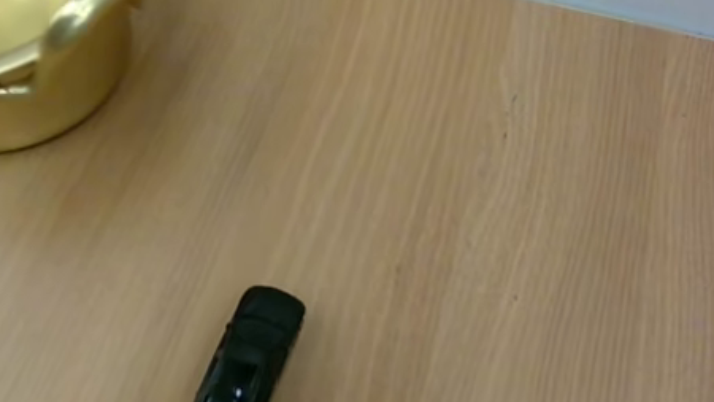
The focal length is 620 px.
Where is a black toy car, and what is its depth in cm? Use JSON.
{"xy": [249, 364], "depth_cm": 24.0}
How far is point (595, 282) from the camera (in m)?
0.272
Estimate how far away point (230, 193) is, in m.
0.293
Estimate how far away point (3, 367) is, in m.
0.261
